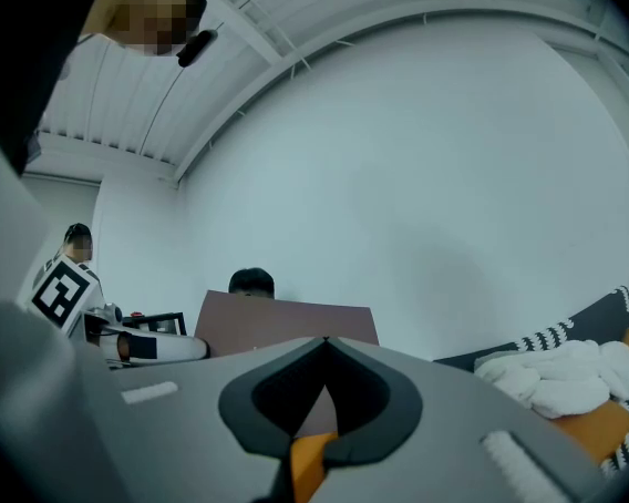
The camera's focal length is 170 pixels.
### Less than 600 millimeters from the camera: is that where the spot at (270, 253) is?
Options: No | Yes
No

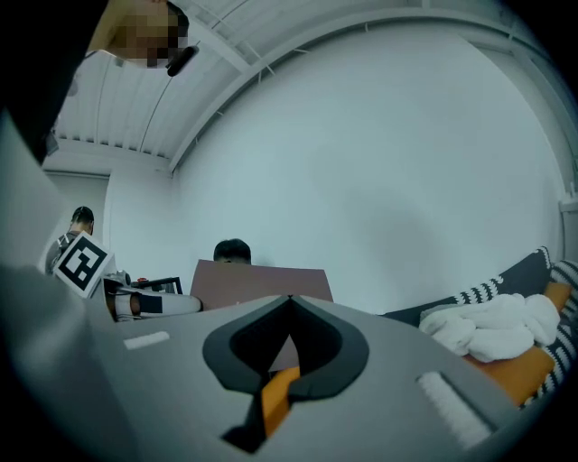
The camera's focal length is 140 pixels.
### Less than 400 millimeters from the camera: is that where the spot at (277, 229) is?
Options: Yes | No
No

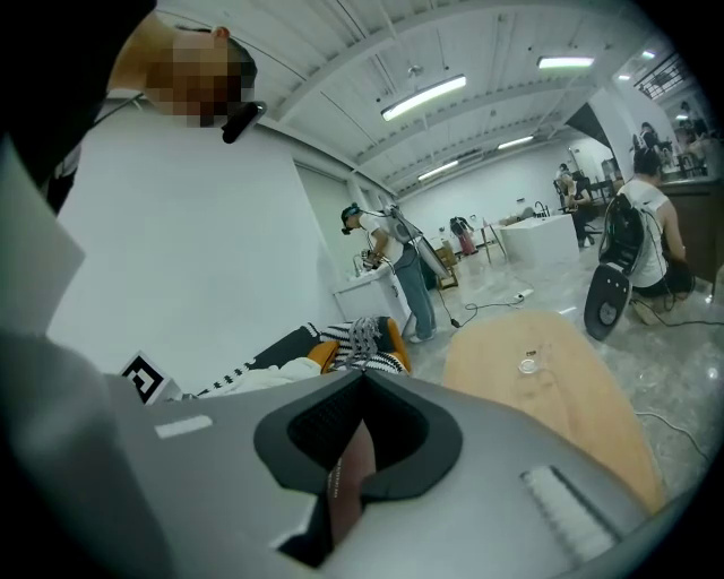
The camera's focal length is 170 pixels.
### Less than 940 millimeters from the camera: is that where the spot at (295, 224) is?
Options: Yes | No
No

